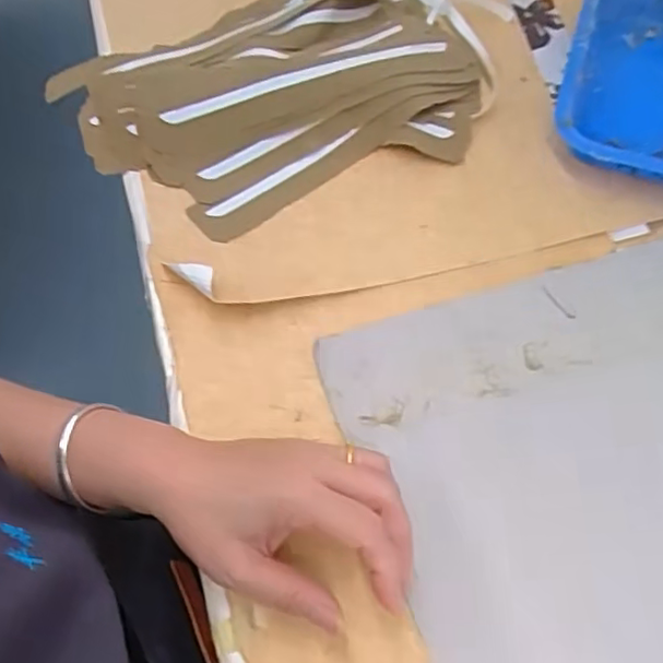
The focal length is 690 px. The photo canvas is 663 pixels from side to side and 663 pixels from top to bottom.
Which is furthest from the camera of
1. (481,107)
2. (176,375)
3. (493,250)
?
(481,107)

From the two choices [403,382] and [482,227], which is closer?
[403,382]

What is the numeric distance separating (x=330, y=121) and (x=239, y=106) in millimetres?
69

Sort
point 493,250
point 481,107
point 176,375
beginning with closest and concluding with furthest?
1. point 176,375
2. point 493,250
3. point 481,107

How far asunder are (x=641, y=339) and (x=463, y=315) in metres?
0.114

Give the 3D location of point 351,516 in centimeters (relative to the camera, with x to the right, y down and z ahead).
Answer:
(0.9, 8.5, 31.9)

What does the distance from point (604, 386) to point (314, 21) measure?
14.27 inches

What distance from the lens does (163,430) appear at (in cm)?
36.6

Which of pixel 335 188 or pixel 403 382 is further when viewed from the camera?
pixel 335 188

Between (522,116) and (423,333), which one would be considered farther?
(522,116)

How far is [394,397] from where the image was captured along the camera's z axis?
0.416 metres

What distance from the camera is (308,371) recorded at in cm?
42.1

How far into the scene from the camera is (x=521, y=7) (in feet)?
2.011

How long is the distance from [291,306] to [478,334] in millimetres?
122

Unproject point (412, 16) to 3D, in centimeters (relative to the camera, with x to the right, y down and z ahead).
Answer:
(6.8, -26.7, 57.7)

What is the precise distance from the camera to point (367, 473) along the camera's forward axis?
0.344 meters

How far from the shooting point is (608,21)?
0.580 metres

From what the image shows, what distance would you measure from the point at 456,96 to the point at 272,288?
0.227m

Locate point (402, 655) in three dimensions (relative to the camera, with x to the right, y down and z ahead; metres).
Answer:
(0.035, 0.163, 0.352)

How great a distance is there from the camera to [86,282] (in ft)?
5.360

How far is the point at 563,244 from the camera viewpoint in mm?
481

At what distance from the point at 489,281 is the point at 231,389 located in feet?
0.621

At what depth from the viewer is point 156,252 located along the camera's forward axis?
44.4 centimetres
